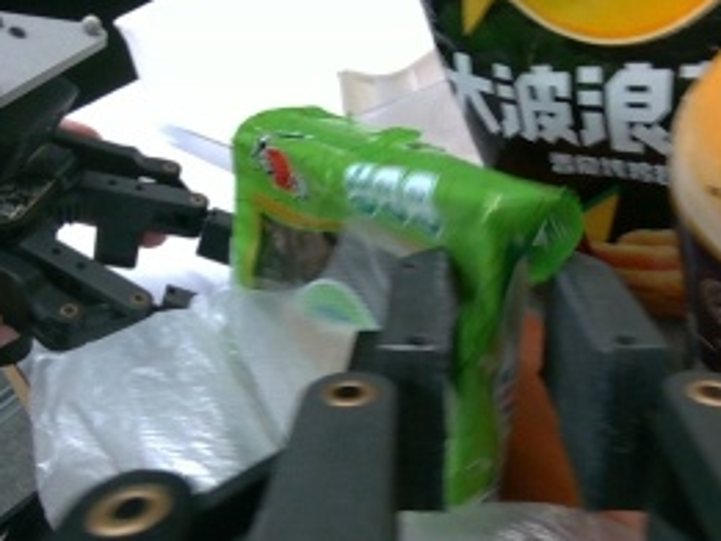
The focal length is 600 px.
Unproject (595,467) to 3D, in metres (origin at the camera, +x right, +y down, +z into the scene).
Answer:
(0.032, 0.027, 0.078)

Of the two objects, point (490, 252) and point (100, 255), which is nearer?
point (490, 252)

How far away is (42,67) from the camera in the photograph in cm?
20.6

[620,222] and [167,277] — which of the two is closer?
[620,222]

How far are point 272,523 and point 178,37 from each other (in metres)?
0.488

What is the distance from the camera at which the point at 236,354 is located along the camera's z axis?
0.695ft

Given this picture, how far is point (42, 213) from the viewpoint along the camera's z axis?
24.1 centimetres

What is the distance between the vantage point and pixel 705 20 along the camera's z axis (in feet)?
0.371

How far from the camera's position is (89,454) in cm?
23.3

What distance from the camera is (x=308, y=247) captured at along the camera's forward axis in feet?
0.575

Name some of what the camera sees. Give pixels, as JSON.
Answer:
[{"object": "green packet", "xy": [415, 197]}]

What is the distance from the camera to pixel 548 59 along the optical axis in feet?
0.450

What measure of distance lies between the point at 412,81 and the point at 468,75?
110 millimetres

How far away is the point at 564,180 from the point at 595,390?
97mm

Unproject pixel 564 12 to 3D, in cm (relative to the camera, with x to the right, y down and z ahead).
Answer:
(4.6, -5.8, 12.8)

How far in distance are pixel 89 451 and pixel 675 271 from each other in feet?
0.691

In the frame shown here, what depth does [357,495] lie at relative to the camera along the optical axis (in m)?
0.055

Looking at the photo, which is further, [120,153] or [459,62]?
[120,153]
